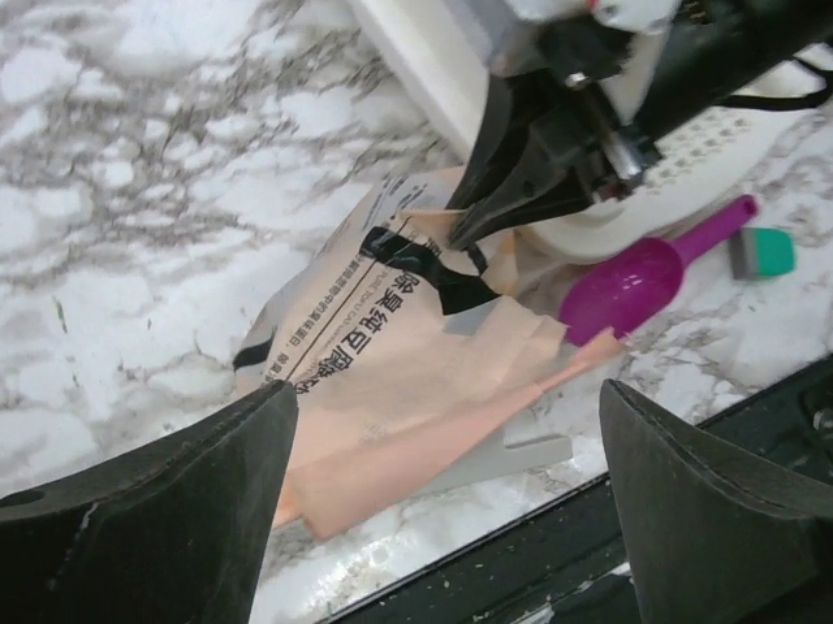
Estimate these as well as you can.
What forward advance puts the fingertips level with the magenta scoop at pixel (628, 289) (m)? 0.231 m
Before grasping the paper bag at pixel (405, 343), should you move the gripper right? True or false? false
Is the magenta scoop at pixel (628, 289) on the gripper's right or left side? right
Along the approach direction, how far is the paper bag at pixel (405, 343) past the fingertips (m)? 0.084 m
